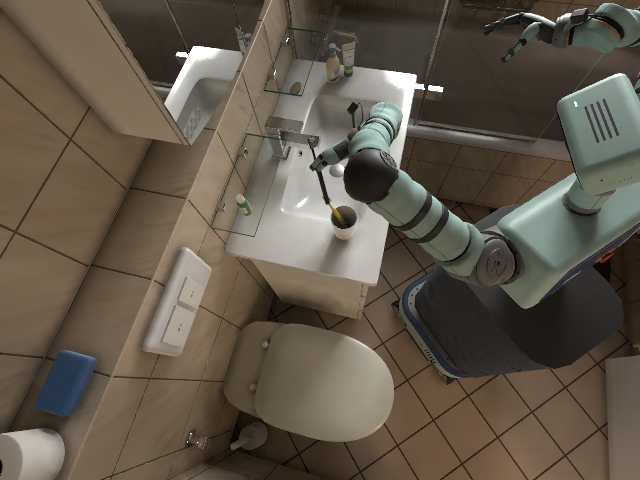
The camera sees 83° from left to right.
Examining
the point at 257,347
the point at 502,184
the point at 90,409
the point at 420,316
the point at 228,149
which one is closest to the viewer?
the point at 90,409

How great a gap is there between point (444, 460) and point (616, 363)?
0.880 metres

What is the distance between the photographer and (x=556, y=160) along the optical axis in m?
1.562

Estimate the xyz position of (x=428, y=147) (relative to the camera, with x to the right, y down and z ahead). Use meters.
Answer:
(0.505, -0.431, 1.685)

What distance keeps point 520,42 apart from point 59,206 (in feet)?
3.374

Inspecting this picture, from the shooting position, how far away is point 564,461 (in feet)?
5.106

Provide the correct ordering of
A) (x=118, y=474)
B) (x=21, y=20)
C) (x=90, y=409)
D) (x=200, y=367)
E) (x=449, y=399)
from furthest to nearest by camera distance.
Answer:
1. (x=449, y=399)
2. (x=200, y=367)
3. (x=118, y=474)
4. (x=90, y=409)
5. (x=21, y=20)

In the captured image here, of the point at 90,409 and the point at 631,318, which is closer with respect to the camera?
the point at 90,409

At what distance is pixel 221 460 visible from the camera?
144.8cm

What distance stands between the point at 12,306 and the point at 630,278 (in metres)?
2.387

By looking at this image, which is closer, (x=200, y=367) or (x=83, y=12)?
(x=83, y=12)

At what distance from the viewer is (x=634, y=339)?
1.686m

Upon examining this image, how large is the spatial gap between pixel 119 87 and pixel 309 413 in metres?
1.149

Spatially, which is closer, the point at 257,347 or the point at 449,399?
the point at 257,347

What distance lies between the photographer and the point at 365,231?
3.739 feet

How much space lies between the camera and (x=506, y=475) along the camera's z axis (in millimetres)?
1551

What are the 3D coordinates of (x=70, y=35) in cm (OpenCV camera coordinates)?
(-39.2, -32.1, 56.8)

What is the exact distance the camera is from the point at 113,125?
791mm

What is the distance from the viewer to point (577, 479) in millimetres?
1530

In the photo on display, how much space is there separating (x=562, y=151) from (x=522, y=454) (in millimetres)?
1317

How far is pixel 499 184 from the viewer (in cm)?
181.1

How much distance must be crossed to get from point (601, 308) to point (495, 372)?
40.9cm

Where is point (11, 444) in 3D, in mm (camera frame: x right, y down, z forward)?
(-517, 342, 606)
